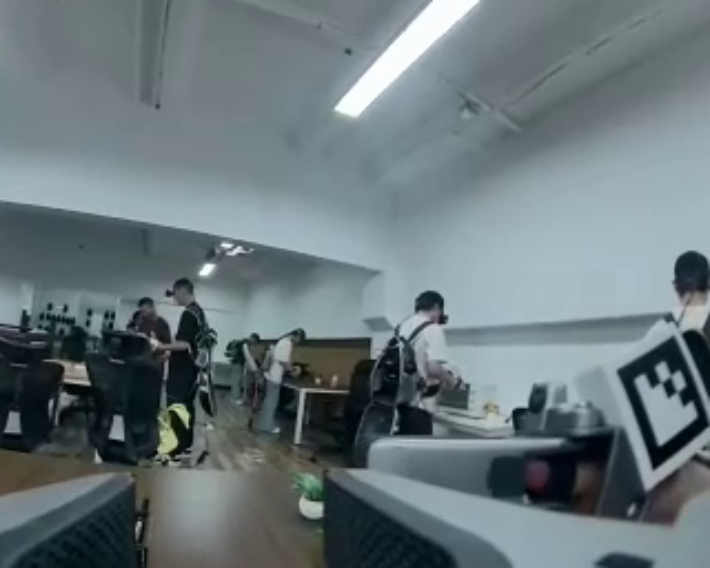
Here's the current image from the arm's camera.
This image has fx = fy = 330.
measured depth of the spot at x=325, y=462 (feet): 10.6
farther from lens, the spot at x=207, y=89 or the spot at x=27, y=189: spot at x=207, y=89
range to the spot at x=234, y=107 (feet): 9.8
